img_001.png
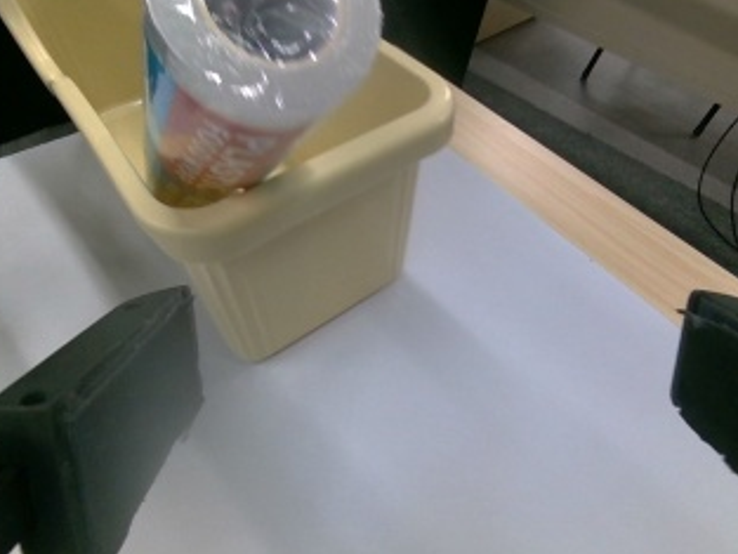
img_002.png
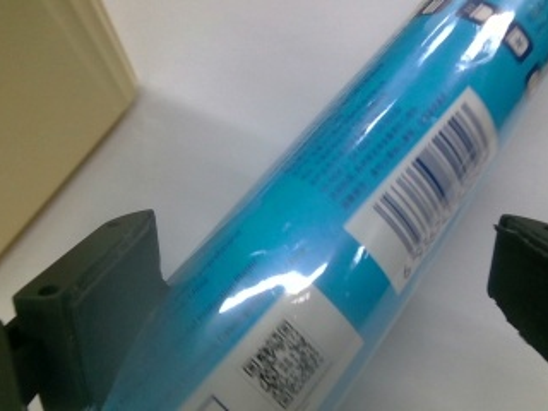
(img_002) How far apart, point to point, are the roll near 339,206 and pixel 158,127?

Close to 0.117 meters.

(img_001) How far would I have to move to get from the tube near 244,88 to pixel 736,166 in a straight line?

About 1.835 meters, straight-line.

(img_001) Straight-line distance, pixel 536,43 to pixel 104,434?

I get 2.192 meters.

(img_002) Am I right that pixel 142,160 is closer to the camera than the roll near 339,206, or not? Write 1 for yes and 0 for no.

0

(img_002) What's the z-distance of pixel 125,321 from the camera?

The depth is 0.076 meters.

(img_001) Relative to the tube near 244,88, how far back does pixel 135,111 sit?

Around 0.368 meters, I think.

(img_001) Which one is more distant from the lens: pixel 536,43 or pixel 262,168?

Pixel 536,43 is farther.

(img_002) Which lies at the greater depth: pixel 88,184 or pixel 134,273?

Pixel 88,184 is the farther one.

